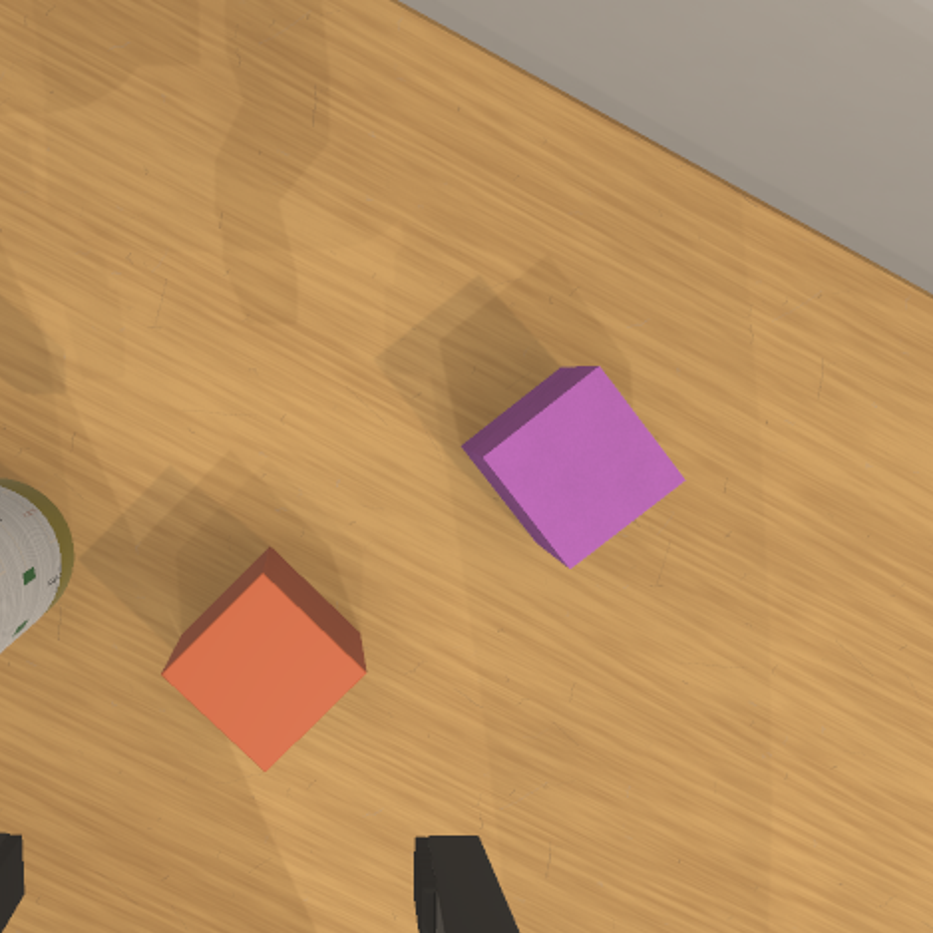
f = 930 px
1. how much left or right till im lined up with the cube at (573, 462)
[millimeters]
Roughly 84 millimeters right for the cube at (573, 462).
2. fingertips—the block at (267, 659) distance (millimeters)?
That's about 89 millimeters.
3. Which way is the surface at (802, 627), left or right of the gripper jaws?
The surface at (802, 627)? right.
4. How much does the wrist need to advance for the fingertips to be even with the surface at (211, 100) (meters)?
0.131 meters forward.
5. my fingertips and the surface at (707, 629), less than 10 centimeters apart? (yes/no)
No.
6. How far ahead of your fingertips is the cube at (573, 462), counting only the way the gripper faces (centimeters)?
9.3 centimeters ahead.
